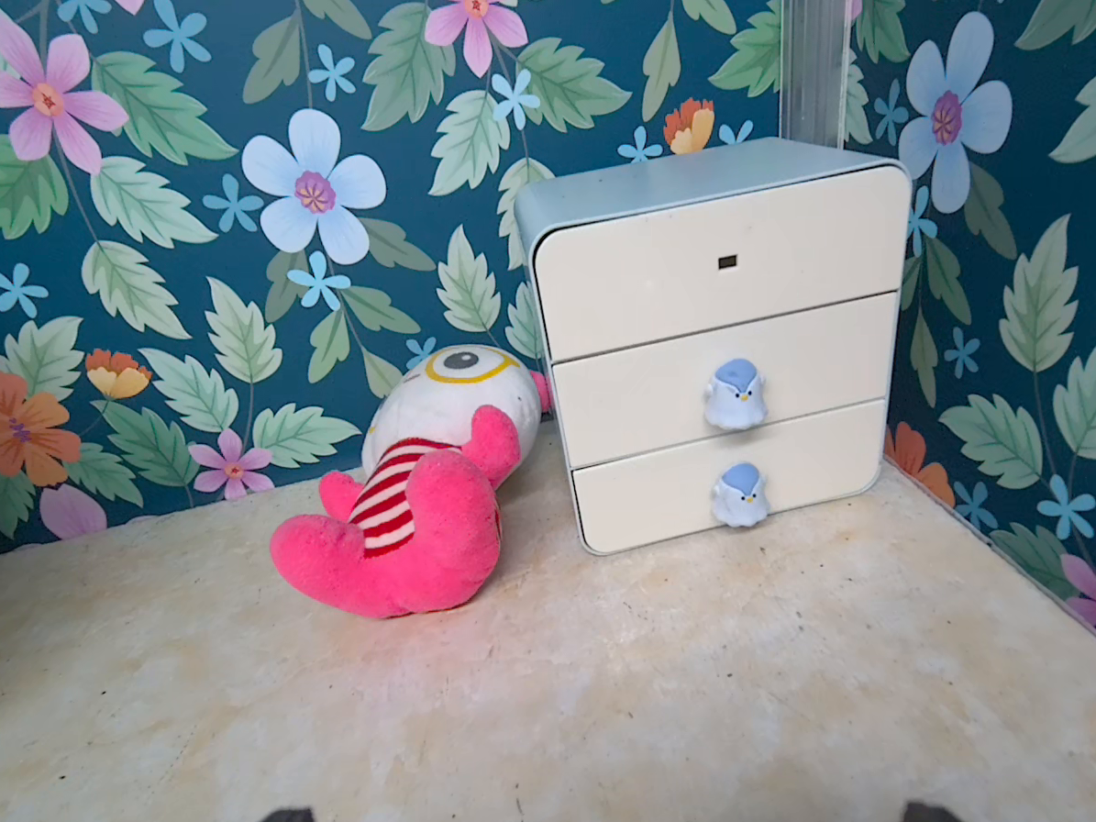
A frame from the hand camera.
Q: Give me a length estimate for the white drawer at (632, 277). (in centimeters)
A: 17.7 centimetres
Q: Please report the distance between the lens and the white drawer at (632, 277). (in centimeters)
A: 27.8 centimetres
